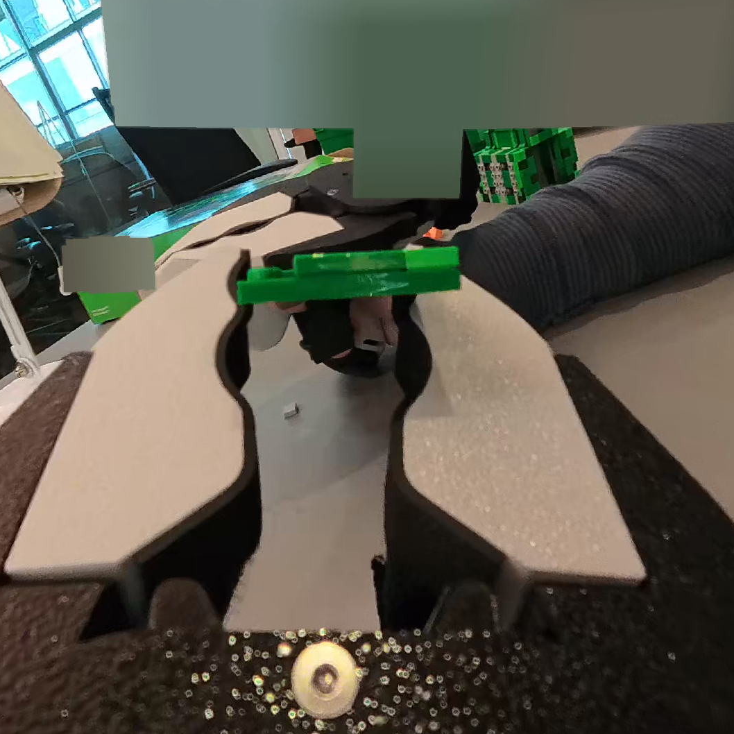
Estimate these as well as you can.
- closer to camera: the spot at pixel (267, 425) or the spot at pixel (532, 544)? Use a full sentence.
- Looking at the spot at pixel (267, 425) and the spot at pixel (532, 544), what sits nearer the lens is the spot at pixel (532, 544).
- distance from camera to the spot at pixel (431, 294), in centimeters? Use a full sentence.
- The camera is separated from the spot at pixel (431, 294) by 10.9 cm.
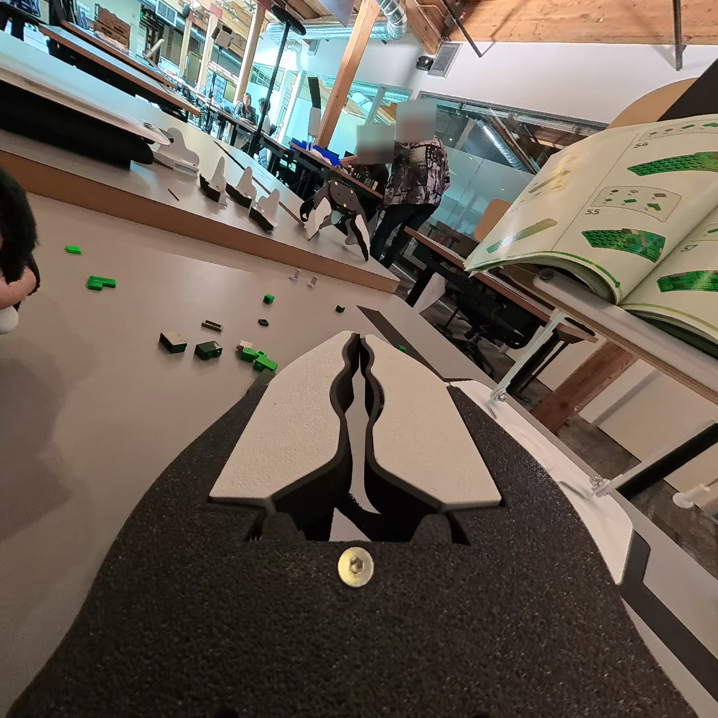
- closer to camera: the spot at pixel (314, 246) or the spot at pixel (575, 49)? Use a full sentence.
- Looking at the spot at pixel (314, 246) and the spot at pixel (575, 49), what sits nearer the lens is the spot at pixel (314, 246).
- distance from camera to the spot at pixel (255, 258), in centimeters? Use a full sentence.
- The camera is separated from the spot at pixel (255, 258) by 43.9 cm.
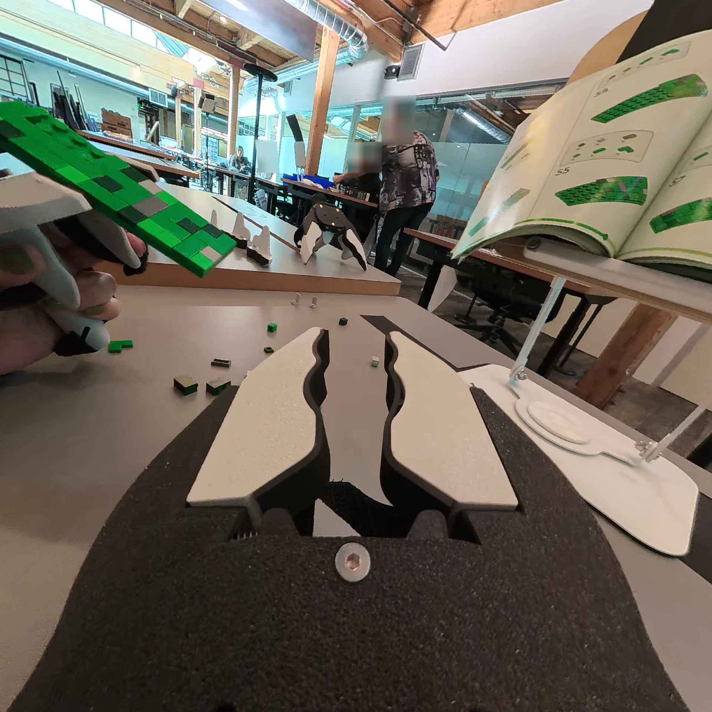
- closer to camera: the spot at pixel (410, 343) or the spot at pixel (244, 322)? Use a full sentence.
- Looking at the spot at pixel (410, 343) and the spot at pixel (244, 322), what sits nearer the lens is the spot at pixel (410, 343).
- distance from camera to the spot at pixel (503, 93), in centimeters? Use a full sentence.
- The camera is separated from the spot at pixel (503, 93) by 365.2 cm.
